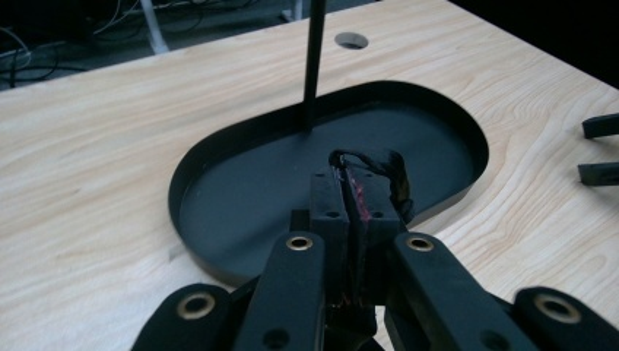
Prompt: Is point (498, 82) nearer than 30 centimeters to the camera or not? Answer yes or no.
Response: No.

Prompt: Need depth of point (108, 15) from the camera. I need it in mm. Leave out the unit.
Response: 1603

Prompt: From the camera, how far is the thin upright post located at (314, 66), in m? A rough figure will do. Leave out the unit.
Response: 0.27

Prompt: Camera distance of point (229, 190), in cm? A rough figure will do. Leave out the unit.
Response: 28

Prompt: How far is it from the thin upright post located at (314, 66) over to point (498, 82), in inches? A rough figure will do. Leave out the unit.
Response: 11

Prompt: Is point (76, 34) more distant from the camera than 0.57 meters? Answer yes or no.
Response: Yes.

